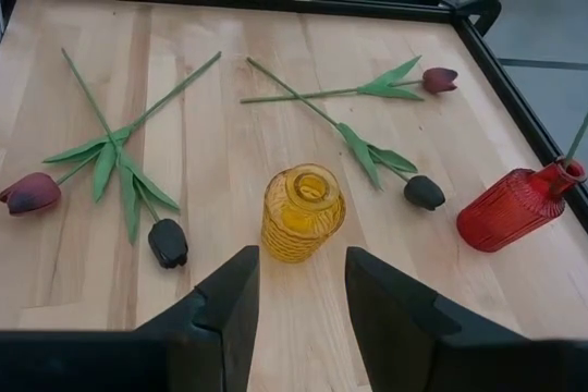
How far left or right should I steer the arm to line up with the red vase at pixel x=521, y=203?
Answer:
Right 0.235 metres
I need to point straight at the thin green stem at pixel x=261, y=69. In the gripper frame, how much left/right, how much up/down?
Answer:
Left 0.026 metres, up 0.051 metres
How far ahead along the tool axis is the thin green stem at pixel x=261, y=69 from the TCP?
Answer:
0.439 metres
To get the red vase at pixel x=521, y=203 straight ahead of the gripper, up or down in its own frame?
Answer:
Down
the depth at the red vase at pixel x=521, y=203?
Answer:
0.345 metres
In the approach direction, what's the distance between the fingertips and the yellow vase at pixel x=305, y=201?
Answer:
0.170 metres
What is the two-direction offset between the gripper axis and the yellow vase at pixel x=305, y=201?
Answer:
Right 0.016 metres, down 0.047 metres
